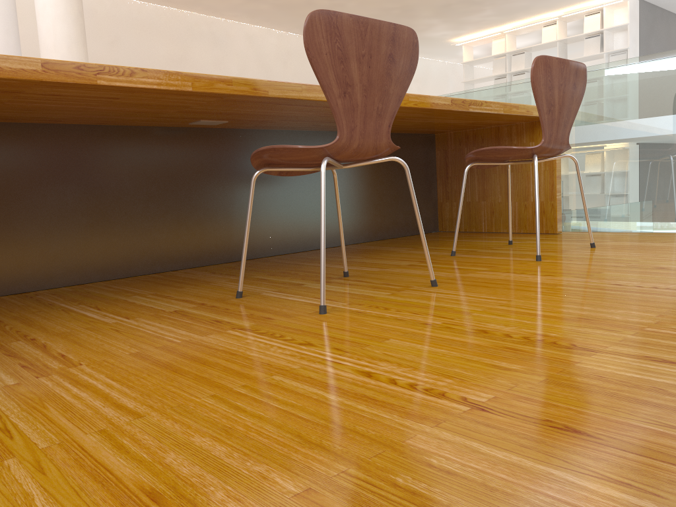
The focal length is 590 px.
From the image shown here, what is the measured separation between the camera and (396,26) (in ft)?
4.82

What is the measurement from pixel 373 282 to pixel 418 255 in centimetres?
62

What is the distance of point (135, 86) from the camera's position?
4.68 feet

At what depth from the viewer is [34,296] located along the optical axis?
187 cm

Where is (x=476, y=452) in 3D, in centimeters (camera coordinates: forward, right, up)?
(62, 15, -21)

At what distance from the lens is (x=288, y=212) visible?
8.73 ft

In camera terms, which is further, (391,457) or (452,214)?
(452,214)

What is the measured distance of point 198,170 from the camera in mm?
2350

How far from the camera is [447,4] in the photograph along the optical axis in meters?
8.37

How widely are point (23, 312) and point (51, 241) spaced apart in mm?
466

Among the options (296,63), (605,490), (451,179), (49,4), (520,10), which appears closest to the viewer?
(605,490)

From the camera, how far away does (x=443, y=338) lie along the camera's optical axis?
1.08 metres

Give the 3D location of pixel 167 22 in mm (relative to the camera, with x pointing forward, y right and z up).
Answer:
(8061, -2350, 3177)

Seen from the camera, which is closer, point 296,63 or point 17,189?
point 17,189

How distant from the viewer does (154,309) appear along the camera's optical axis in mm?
1522

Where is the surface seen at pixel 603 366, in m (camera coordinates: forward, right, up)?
(0.87, 0.40, -0.17)

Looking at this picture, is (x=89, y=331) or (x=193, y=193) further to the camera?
(x=193, y=193)

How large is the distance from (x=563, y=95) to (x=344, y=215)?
3.88 ft

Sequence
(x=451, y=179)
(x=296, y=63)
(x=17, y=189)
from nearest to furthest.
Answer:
(x=17, y=189), (x=451, y=179), (x=296, y=63)

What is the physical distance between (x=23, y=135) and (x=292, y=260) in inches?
42.0

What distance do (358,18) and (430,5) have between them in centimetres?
777

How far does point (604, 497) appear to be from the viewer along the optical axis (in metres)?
0.52

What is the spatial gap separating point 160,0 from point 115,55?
0.97 m
